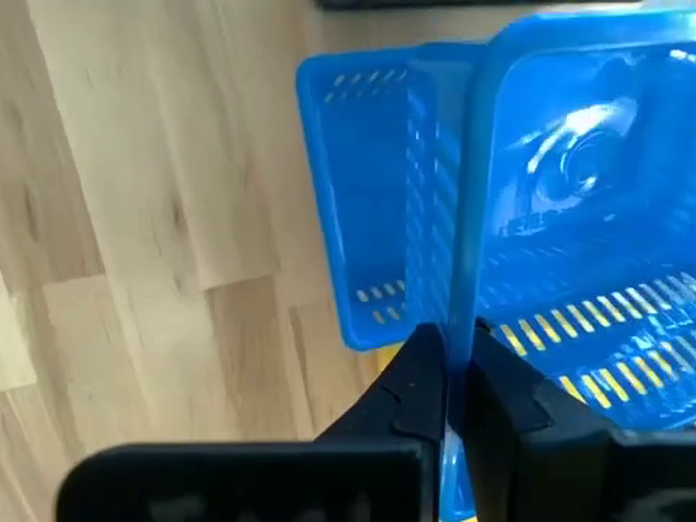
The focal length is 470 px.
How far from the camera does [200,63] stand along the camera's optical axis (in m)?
0.245

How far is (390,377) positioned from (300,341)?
22.3 cm

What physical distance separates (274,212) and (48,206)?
10.7 cm

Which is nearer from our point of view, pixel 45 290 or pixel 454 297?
pixel 454 297

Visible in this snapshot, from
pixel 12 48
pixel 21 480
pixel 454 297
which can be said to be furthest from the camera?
pixel 21 480

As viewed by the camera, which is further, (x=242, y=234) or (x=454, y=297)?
(x=242, y=234)

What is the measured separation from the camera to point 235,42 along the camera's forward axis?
0.811 feet

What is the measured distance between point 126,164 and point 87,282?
0.064 meters

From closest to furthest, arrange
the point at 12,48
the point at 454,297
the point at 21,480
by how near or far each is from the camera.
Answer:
1. the point at 454,297
2. the point at 12,48
3. the point at 21,480

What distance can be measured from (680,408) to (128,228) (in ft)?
0.857

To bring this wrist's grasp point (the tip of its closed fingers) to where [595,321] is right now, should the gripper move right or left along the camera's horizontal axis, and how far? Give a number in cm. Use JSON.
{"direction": "right", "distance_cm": 8.0}

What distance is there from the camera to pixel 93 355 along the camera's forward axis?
264 mm

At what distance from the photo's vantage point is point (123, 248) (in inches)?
10.09

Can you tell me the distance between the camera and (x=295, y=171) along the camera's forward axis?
27.0 cm

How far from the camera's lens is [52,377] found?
26.1 centimetres

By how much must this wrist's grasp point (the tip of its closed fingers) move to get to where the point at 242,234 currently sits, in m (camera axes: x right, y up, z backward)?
(-0.081, 0.034, -0.163)

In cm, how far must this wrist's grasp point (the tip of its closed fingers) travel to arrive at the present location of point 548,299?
10.7

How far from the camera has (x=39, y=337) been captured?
10.05 inches

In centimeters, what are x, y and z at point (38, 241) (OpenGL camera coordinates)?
(-15.0, 1.0, -24.6)

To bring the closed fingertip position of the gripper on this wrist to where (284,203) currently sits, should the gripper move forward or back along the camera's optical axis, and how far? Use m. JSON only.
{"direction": "forward", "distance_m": 0.165}

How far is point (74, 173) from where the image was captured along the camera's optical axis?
0.243 meters

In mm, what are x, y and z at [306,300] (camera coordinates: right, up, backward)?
(-24, -24, -289)

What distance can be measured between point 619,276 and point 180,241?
221 millimetres

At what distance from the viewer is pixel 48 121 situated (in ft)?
0.772

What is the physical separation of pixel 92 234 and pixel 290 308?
0.360ft

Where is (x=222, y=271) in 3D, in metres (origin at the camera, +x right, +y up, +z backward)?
(-0.069, -0.006, -0.272)
